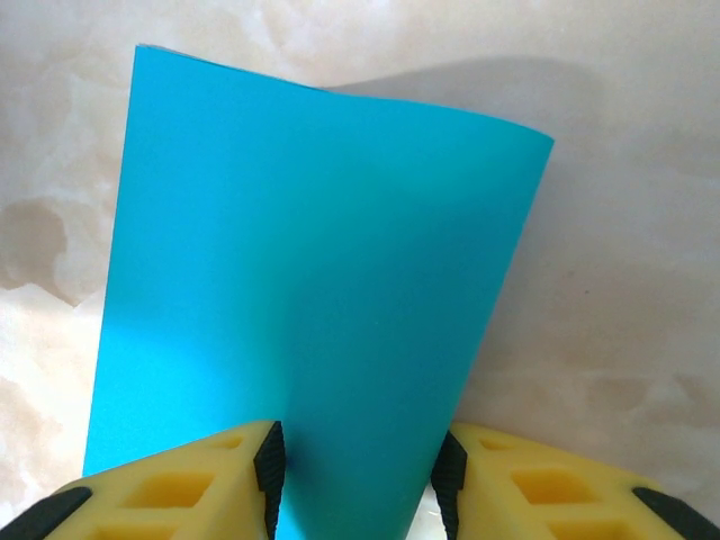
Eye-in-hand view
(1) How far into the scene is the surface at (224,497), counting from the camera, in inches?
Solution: Depth: 2.5 in.
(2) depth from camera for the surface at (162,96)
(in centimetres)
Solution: 10.0 cm from the camera.
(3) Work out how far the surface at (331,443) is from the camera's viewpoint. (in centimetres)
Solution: 9.2 cm.
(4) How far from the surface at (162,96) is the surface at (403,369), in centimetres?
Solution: Just about 8.1 cm.
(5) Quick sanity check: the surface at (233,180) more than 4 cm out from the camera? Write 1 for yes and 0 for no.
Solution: 1
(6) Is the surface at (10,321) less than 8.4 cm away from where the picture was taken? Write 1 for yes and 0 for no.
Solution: 0
